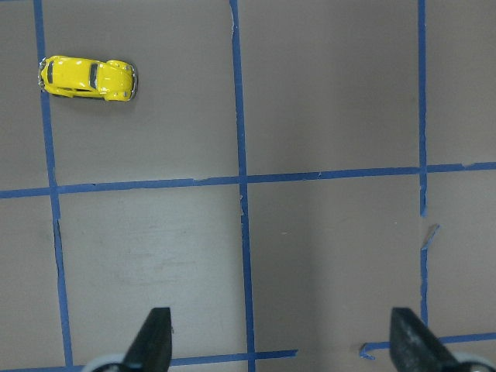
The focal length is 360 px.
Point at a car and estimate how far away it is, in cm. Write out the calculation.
Location: (87, 77)
Edges: (39, 74), (137, 82)
Apparent size = sqrt((137 - 39)^2 + (82 - 74)^2) = 98 px
Physical size: about 11.5 cm
Depth = focal length * physical size / apparent size = 360 * 11.5 / 98 = 42.2 cm
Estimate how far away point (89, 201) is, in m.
0.463
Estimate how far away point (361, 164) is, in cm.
47.8
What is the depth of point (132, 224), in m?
0.467
